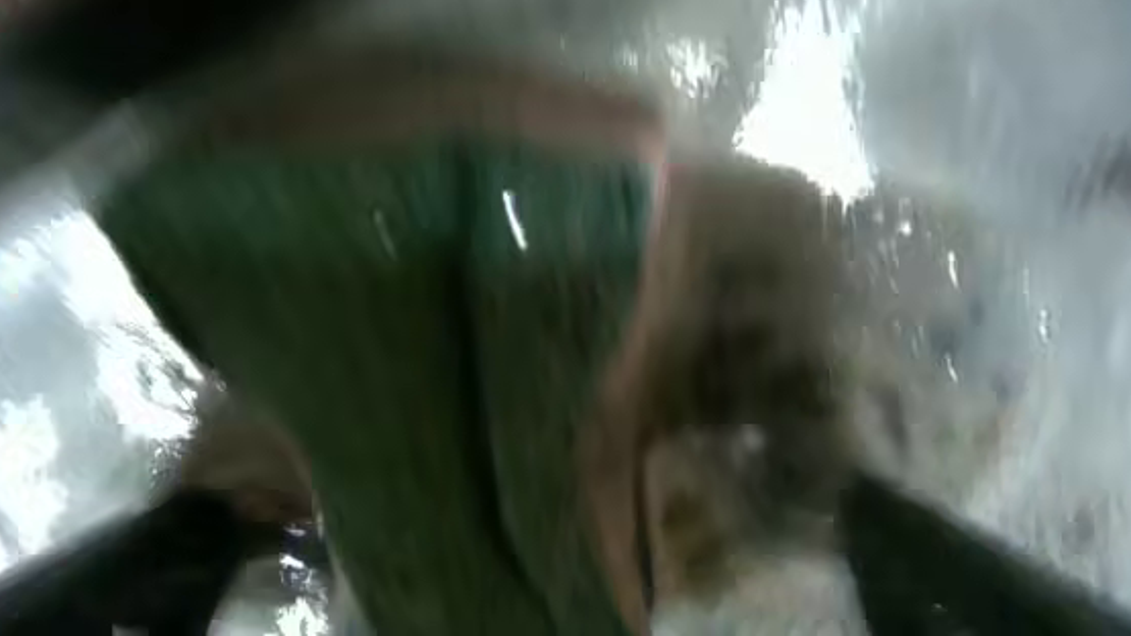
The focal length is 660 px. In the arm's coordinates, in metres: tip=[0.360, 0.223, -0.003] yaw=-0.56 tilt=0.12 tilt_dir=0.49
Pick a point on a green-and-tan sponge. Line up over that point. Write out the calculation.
Green-and-tan sponge: at (459, 351)
Where the gripper would land: (535, 505)
Offset right in the picture ≈ -0.010 m
Offset up in the picture ≈ 0.027 m
Picture right, in the arm's axes = (cos(yaw), sin(yaw)) = (cos(-0.56), sin(-0.56)) = (0.847, -0.531)
Picture up, in the arm's axes = (-sin(yaw), cos(yaw)) = (0.531, 0.847)
Move = offset right × picture right + offset up × picture up = -0.010 × (0.847, -0.531) + 0.027 × (0.531, 0.847) = (0.006, 0.028) m
Goal = tip + move = (0.360, 0.223) + (0.006, 0.028) = (0.366, 0.251) m
Length of the move = √(0.006² + 0.028²) = 0.029 m
Lined up already (within 0.02 m)? 0.029 ≥ 0.02, so no
